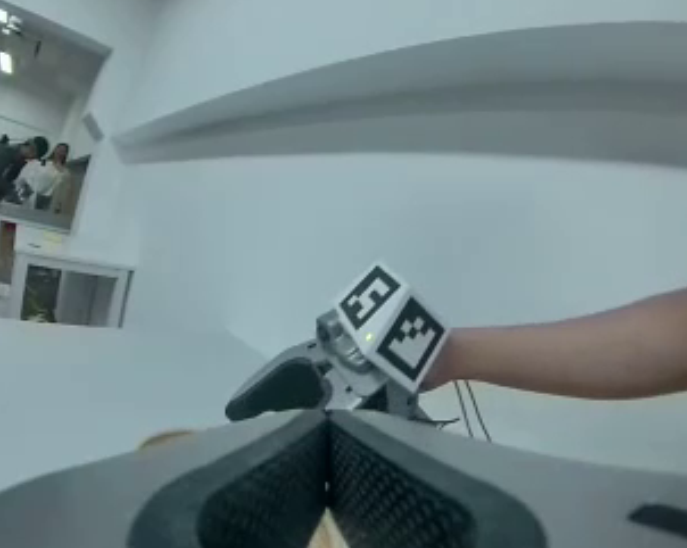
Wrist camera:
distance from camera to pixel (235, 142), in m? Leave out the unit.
1.176
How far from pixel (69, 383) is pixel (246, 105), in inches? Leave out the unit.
37.2
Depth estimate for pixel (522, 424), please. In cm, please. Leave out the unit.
54.4
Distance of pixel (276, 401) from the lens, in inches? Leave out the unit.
13.0
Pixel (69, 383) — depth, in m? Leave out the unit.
0.486
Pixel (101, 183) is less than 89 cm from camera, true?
no
